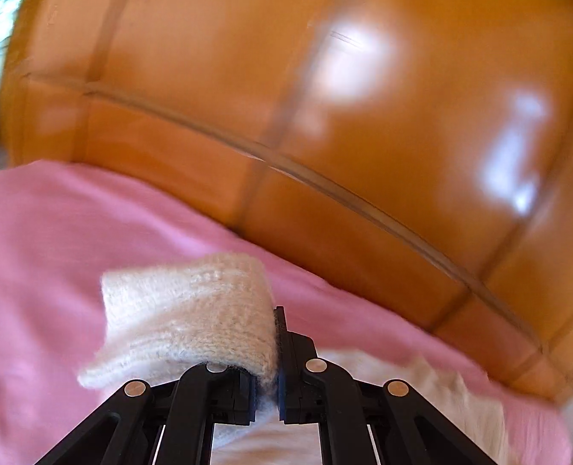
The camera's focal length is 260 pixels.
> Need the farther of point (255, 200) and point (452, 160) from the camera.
point (255, 200)
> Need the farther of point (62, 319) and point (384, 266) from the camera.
point (384, 266)
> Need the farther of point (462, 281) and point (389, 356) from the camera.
point (462, 281)
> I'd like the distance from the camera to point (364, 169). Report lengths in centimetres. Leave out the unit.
31.7
